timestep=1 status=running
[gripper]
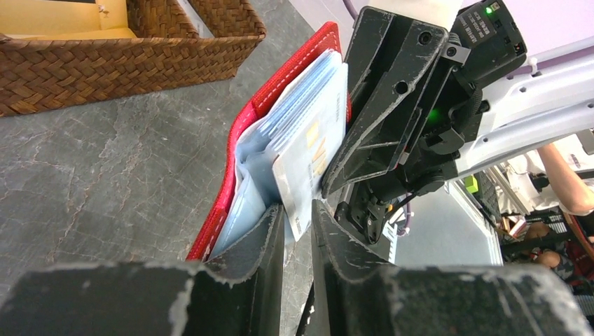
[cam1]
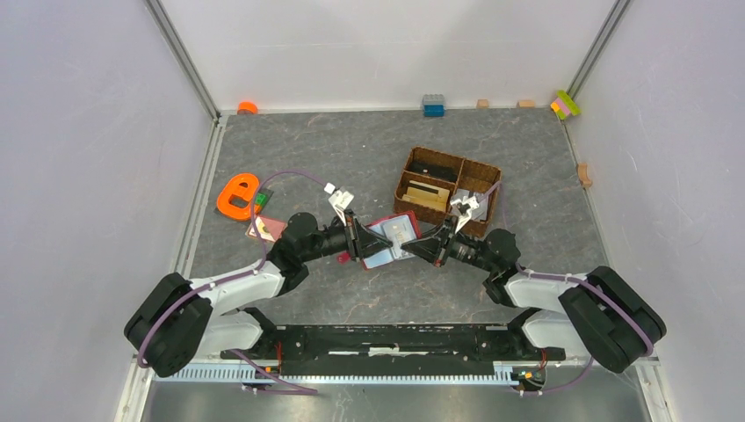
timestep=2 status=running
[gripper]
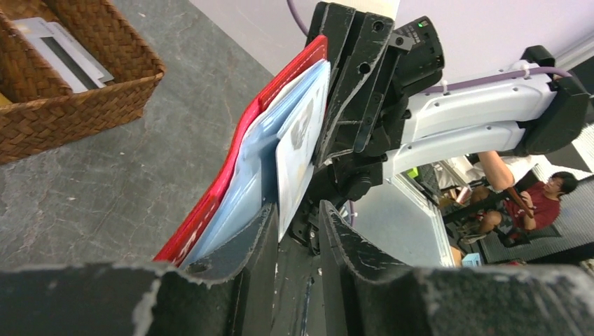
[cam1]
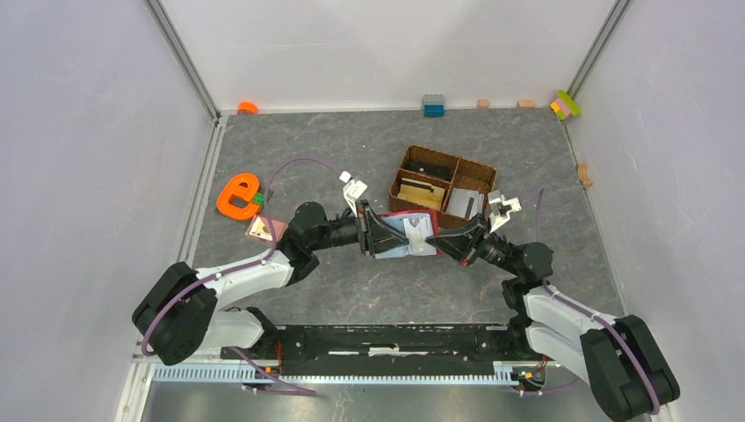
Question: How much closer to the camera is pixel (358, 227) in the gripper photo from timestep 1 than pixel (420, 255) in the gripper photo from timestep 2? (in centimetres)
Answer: 27.3cm

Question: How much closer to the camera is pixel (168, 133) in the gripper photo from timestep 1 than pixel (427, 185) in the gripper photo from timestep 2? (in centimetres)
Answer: 68.4cm

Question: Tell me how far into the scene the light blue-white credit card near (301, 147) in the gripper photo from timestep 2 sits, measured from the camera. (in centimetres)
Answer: 14.6cm

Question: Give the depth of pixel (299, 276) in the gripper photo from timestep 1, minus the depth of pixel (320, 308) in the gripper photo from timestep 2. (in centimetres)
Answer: -7.4cm

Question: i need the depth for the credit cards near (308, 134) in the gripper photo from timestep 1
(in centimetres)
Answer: 12.4cm

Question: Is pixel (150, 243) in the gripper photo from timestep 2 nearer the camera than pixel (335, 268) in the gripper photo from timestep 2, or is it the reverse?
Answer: pixel (335, 268) in the gripper photo from timestep 2

